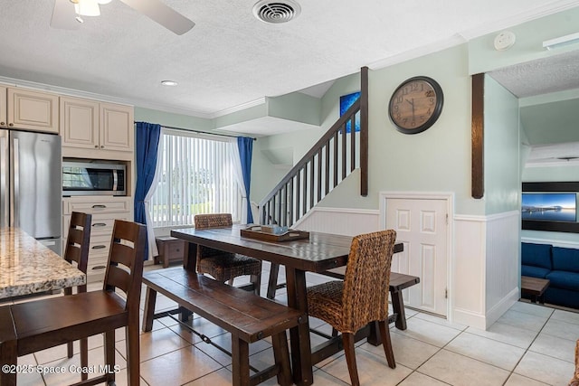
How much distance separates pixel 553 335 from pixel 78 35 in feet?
15.5

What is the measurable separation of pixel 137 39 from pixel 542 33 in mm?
3243

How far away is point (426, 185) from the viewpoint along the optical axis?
10.4 feet

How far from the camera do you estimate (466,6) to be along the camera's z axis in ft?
7.86

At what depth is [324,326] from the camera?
9.66ft

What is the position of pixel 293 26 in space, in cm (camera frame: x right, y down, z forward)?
(3, -135, 268)

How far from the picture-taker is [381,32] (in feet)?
9.16

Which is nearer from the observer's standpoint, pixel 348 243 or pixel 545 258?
pixel 348 243

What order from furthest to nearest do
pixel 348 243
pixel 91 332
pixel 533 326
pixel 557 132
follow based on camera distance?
pixel 557 132 → pixel 533 326 → pixel 348 243 → pixel 91 332

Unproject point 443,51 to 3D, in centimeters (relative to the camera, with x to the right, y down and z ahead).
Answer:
(142, -130, 304)

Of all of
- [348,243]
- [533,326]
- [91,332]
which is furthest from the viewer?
[533,326]

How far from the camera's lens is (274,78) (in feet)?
12.9

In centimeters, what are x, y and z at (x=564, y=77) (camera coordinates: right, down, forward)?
(235, -99, 281)

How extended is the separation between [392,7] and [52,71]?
3664mm

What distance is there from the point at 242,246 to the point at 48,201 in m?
2.78

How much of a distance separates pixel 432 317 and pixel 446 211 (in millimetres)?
1016

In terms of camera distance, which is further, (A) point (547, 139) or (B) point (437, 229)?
(A) point (547, 139)

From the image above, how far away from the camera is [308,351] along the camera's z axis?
6.69ft

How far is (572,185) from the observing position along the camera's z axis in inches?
237

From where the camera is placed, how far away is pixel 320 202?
414cm

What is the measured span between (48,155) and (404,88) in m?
3.94

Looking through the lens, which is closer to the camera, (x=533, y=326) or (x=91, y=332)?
(x=91, y=332)

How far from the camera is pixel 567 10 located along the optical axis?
7.63ft
